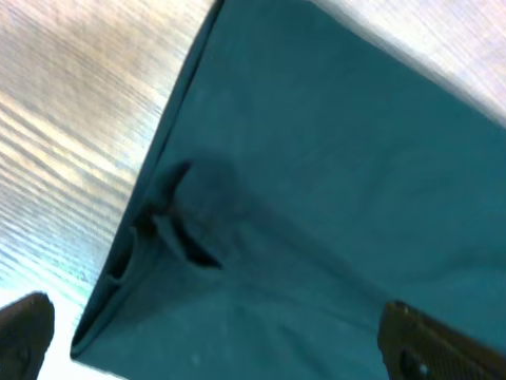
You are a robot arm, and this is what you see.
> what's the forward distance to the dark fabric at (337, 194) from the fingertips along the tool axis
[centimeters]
12.4 cm.
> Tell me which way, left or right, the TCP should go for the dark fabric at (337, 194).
Right.
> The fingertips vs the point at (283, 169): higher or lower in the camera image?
Lower.
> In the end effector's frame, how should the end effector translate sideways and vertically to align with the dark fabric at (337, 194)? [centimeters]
Right: 7.7 cm; down: 2.6 cm.
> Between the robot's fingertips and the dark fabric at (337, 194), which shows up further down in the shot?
The robot's fingertips.
